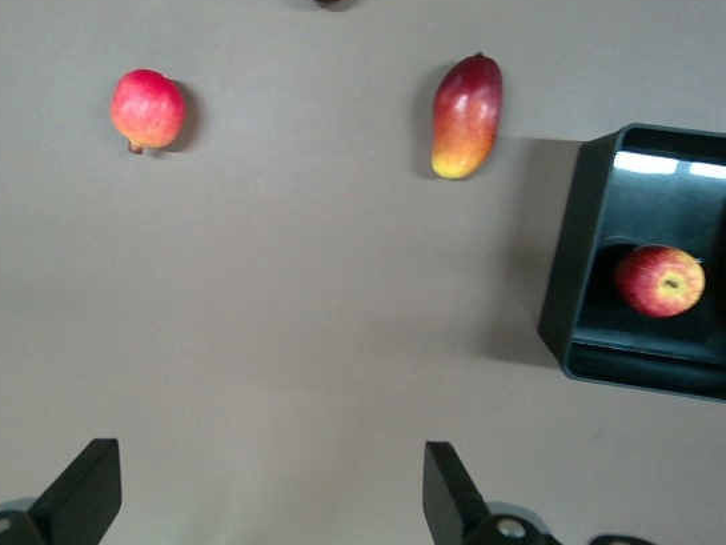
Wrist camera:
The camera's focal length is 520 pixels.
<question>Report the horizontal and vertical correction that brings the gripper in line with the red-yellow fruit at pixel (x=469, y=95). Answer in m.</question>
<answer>Right 0.170 metres; up 0.205 metres.</answer>
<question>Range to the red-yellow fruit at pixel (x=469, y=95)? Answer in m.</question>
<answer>Roughly 0.499 metres.</answer>
